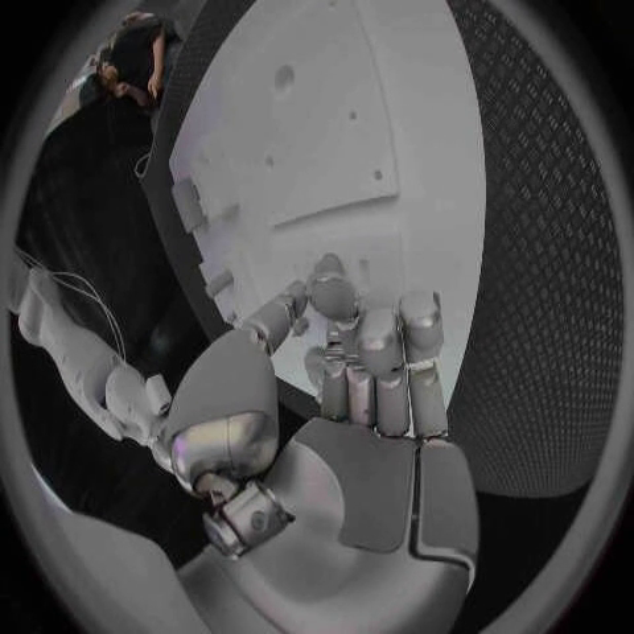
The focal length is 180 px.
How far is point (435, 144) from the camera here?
0.066 m

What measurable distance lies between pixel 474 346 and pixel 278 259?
17.7 cm

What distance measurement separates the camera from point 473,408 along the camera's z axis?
13.0 centimetres

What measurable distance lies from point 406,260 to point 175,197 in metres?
0.256

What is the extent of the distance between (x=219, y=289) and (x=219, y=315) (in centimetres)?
14.5

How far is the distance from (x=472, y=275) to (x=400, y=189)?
0.195 feet

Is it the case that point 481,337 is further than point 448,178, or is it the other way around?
point 481,337

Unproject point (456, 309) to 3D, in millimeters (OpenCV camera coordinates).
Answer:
(91, -5, 100)

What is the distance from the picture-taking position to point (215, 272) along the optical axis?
0.226 meters

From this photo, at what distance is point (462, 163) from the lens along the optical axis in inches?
2.44

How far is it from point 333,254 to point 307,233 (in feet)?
0.089

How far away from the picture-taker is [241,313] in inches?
9.47

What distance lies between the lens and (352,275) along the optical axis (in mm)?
127

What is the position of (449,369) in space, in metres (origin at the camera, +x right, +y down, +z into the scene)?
(0.106, 0.033, 0.123)

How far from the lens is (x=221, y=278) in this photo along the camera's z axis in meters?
0.192

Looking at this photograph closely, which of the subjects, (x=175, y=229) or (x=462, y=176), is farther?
(x=175, y=229)

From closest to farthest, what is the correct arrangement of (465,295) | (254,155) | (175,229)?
(465,295) < (254,155) < (175,229)

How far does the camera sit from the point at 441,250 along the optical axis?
0.296 feet

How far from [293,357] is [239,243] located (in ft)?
0.423

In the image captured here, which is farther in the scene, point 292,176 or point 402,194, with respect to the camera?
point 292,176

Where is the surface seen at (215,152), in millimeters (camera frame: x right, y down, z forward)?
(-96, -123, 125)

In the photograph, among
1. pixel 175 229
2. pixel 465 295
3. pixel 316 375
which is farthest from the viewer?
pixel 175 229

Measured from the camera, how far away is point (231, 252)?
0.188 m
